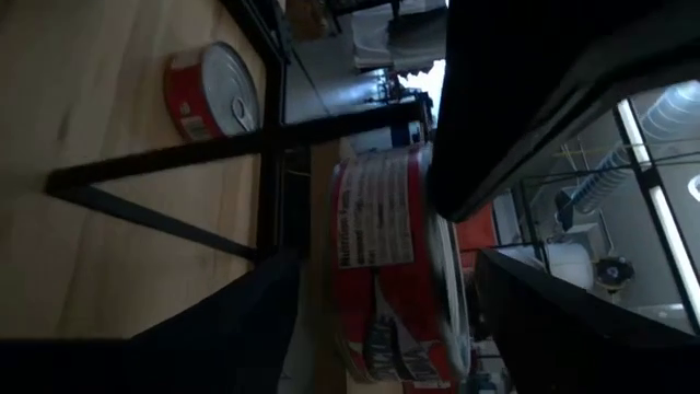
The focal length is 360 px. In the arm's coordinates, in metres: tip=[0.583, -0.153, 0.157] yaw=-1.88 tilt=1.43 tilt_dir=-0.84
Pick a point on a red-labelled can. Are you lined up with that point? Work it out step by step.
Red-labelled can: pixel (395, 263)
Going straight down, the gripper lands at: (387, 259)
Error right in the picture ≈ -0.013 m (measured in the arm's xy plane; from this camera angle, the point appears right of the landing spot)
Error up in the picture ≈ -0.008 m
Picture right, in the arm's axes = (cos(yaw), sin(yaw)) = (cos(-1.88), sin(-1.88)) = (-0.304, -0.953)
Picture up, in the arm's axes = (-sin(yaw), cos(yaw)) = (0.953, -0.304)
Move = error right × picture right + error up × picture up = -0.013 × (-0.304, -0.953) + (-0.008) × (0.953, -0.304) = (-0.004, 0.015) m
Goal = tip + move = (0.583, -0.153) + (-0.004, 0.015) = (0.579, -0.138) m
Distance to move = √((-0.004)² + 0.015²) = 0.016 m
Lined up (within 0.02 m)? 0.016 < 0.02, so yes
